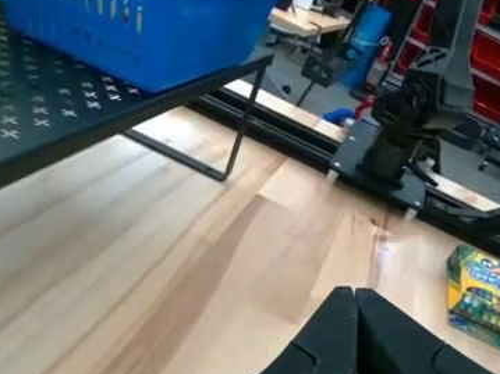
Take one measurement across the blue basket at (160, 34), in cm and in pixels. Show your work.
Actual size ≈ 14.3 cm
Edge pixels: (28, 35), (261, 35)
Size in the image = 261 - 28 = 233 px
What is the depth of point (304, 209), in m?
0.482
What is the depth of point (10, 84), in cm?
19.7
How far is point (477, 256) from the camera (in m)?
0.490
